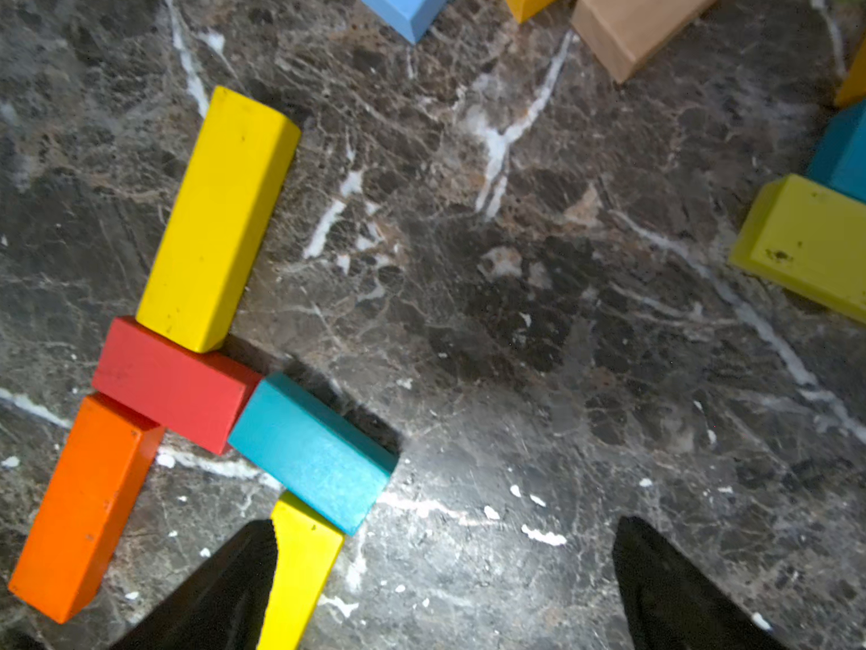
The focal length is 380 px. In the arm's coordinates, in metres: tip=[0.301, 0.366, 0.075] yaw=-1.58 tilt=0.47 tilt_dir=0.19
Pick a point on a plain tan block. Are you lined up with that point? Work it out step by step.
Plain tan block: at (635, 4)
Going straight down, the gripper lands at: (456, 452)
Error right in the picture ~ 0.060 m
Error up in the picture ~ 0.149 m
Picture right, in the arm's axes = (cos(yaw), sin(yaw)) = (cos(-1.58), sin(-1.58)) = (-0.009, -1.000)
Picture up, in the arm's axes = (-sin(yaw), cos(yaw)) = (1.000, -0.009)
Move = error right * picture right + error up * picture up = 0.060 * (-0.009, -1.000) + 0.149 * (1.000, -0.009) = (0.148, -0.061) m
New position = tip + move = (0.301, 0.366) + (0.148, -0.061) = (0.449, 0.305) m
Length of the move = sqrt(0.148**2 + (-0.061)**2) = 0.160 m
Lined up (within 0.02 m)? 0.160 >= 0.02, so no
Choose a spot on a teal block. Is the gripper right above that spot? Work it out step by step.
Teal block: at (291, 435)
Going straight down, the gripper lands at: (456, 452)
Error right in the picture ~ -0.061 m
Error up in the picture ~ 0.009 m
Picture right, in the arm's axes = (cos(yaw), sin(yaw)) = (cos(-1.58), sin(-1.58)) = (-0.009, -1.000)
Picture up, in the arm's axes = (-sin(yaw), cos(yaw)) = (1.000, -0.009)
Move = error right * picture right + error up * picture up = -0.061 * (-0.009, -1.000) + 0.009 * (1.000, -0.009) = (0.010, 0.061) m
New position = tip + move = (0.301, 0.366) + (0.010, 0.061) = (0.311, 0.427) m
Length of the move = sqrt(0.010**2 + 0.061**2) = 0.062 m
Lined up (within 0.02 m)? 0.062 >= 0.02, so no
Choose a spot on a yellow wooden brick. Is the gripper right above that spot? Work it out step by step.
Yellow wooden brick: at (310, 540)
Going straight down, the gripper lands at: (456, 452)
Error right in the picture ~ -0.055 m
Error up in the picture ~ -0.029 m
Picture right, in the arm's axes = (cos(yaw), sin(yaw)) = (cos(-1.58), sin(-1.58)) = (-0.009, -1.000)
Picture up, in the arm's axes = (-sin(yaw), cos(yaw)) = (1.000, -0.009)
Move = error right * picture right + error up * picture up = -0.055 * (-0.009, -1.000) + (-0.029) * (1.000, -0.009) = (-0.029, 0.055) m
New position = tip + move = (0.301, 0.366) + (-0.029, 0.055) = (0.272, 0.421) m
Length of the move = sqrt((-0.029)**2 + 0.055**2) = 0.062 m
Lined up (within 0.02 m)? 0.062 >= 0.02, so no
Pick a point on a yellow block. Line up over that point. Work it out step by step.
Yellow block: at (246, 144)
Going straight down, the gripper lands at: (456, 452)
Error right in the picture ~ -0.077 m
Error up in the picture ~ 0.110 m
Picture right, in the arm's axes = (cos(yaw), sin(yaw)) = (cos(-1.58), sin(-1.58)) = (-0.009, -1.000)
Picture up, in the arm's axes = (-sin(yaw), cos(yaw)) = (1.000, -0.009)
Move = error right * picture right + error up * picture up = -0.077 * (-0.009, -1.000) + 0.110 * (1.000, -0.009) = (0.111, 0.076) m
New position = tip + move = (0.301, 0.366) + (0.111, 0.076) = (0.412, 0.442) m
Length of the move = sqrt(0.111**2 + 0.076**2) = 0.135 m
Lined up before moving (within 0.02 m)? 0.135 >= 0.02, so no
